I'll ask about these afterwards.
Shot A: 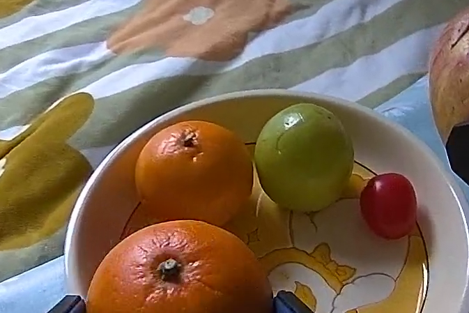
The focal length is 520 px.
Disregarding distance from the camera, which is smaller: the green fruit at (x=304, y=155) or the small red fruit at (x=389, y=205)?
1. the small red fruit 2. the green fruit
1.
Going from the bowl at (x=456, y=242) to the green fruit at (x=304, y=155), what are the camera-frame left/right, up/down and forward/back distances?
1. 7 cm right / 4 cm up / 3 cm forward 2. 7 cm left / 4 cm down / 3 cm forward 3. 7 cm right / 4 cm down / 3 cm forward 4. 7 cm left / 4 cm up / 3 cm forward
4.
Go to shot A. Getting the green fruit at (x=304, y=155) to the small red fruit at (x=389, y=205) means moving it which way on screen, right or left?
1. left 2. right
2.
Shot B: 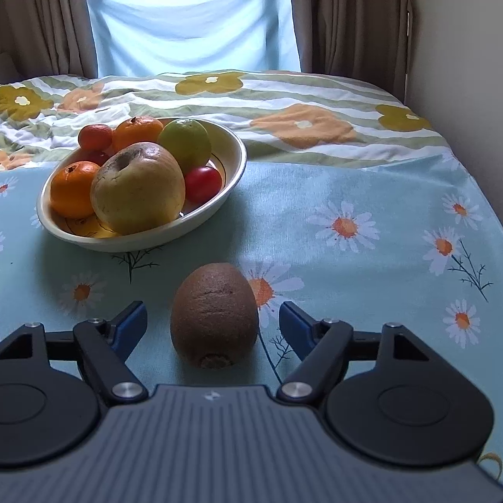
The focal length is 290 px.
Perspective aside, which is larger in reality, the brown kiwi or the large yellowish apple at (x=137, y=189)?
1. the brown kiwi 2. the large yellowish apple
2.
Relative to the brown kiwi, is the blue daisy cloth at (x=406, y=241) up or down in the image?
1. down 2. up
2.
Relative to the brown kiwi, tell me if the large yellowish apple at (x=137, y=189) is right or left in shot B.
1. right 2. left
2.
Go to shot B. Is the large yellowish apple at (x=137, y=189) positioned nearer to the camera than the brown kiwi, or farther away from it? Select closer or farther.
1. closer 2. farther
2.
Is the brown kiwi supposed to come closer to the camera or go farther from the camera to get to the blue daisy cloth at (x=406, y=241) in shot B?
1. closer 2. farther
2.
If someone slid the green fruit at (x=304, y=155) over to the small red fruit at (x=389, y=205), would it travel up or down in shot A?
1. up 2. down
2.
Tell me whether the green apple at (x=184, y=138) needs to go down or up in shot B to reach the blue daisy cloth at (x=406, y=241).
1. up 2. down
2.
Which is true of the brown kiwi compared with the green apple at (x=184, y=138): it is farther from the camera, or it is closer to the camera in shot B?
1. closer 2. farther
1.
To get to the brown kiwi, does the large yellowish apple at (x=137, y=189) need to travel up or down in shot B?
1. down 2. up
1.
